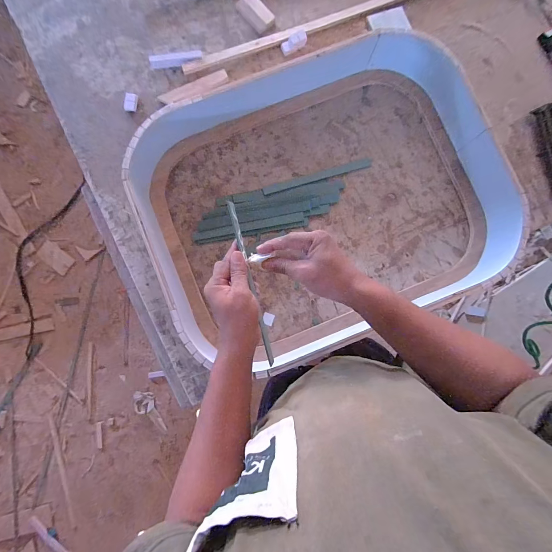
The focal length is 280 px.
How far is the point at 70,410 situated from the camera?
1329mm

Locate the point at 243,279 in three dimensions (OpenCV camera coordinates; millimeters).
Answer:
(-44, 5, 380)

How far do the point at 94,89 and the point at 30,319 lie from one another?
1.24 meters

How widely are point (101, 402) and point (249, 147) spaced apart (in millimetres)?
1397

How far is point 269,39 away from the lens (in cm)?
62.7

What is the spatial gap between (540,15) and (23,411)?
224.9cm

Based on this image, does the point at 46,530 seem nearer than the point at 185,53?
No

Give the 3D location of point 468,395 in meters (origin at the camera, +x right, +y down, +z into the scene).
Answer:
(0.232, 0.144, 0.335)

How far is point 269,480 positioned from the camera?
0.822 ft

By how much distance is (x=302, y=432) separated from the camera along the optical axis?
0.971ft

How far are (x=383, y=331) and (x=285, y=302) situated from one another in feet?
0.84

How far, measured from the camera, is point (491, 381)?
0.32 meters

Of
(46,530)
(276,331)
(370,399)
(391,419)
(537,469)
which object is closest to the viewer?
(537,469)

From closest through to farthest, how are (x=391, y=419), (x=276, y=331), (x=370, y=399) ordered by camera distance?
(x=391, y=419)
(x=370, y=399)
(x=276, y=331)

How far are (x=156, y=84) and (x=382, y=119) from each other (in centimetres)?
51.9

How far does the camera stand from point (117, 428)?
1.35 m

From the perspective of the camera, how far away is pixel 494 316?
4.173ft

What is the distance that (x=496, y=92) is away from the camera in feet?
2.08

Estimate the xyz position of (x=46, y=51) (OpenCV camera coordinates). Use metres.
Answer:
(-0.522, -0.511, 0.635)

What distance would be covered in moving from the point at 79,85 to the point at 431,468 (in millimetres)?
909

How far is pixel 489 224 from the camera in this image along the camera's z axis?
23.06 inches

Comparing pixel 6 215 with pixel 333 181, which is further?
pixel 6 215
